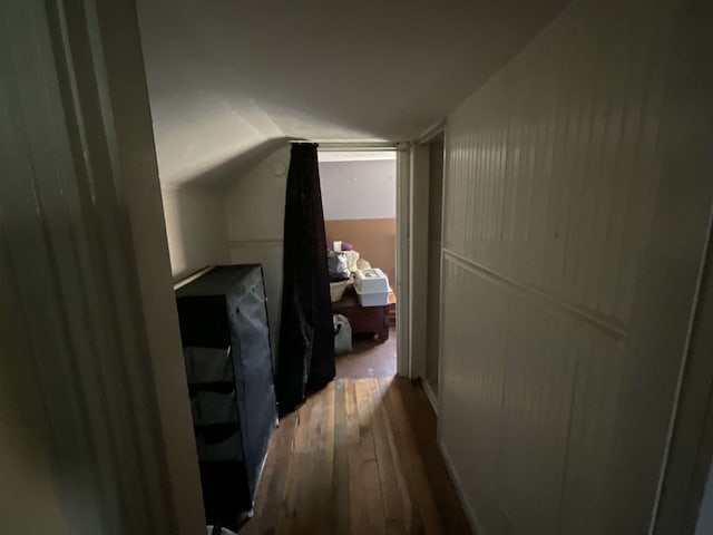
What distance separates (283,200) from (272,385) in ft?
4.59

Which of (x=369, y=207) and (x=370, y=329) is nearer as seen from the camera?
(x=370, y=329)

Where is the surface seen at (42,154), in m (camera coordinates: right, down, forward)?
(-0.31, -0.11, 0.32)

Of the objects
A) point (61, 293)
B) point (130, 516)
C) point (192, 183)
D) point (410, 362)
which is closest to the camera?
point (61, 293)

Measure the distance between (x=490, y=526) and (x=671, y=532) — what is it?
1114 mm

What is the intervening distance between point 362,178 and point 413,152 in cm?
251

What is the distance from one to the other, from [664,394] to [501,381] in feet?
2.54

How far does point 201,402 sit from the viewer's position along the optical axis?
4.90 feet

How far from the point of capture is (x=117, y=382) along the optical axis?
0.39 metres

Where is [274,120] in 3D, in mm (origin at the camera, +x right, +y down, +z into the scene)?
(-431, -771, 1722)

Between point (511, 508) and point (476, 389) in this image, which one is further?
point (476, 389)

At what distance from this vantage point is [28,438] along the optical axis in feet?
1.17

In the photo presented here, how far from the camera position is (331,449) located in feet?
6.80

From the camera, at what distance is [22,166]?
32 cm

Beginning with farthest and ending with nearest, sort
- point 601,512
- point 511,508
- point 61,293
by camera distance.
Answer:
point 511,508
point 601,512
point 61,293

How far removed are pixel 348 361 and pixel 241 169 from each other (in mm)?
1987

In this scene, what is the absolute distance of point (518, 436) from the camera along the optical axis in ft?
3.54

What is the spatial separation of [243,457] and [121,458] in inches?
55.2

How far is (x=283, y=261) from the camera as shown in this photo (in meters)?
2.59

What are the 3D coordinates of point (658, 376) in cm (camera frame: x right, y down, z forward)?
(42, 15, 46)

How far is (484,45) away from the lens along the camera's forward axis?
2.82 ft

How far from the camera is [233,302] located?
1579mm

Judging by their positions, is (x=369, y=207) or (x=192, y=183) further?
(x=369, y=207)
